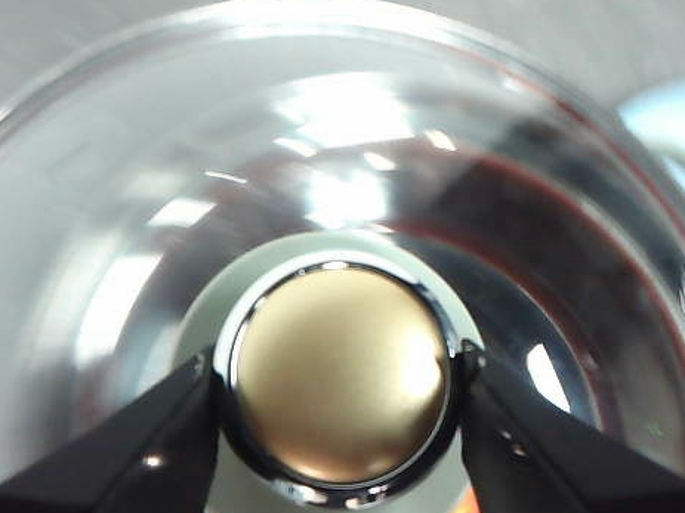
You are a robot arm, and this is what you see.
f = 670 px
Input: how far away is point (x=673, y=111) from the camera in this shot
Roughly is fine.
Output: Roughly 44 cm
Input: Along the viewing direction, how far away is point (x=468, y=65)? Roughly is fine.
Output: Roughly 17 cm
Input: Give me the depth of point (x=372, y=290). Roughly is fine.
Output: Roughly 12 cm
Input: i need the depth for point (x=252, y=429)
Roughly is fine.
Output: Roughly 11 cm
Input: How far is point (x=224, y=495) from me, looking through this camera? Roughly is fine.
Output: Roughly 12 cm
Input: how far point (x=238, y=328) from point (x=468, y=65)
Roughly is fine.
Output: Roughly 10 cm
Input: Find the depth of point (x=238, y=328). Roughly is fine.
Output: Roughly 12 cm
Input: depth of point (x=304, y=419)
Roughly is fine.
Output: Roughly 11 cm
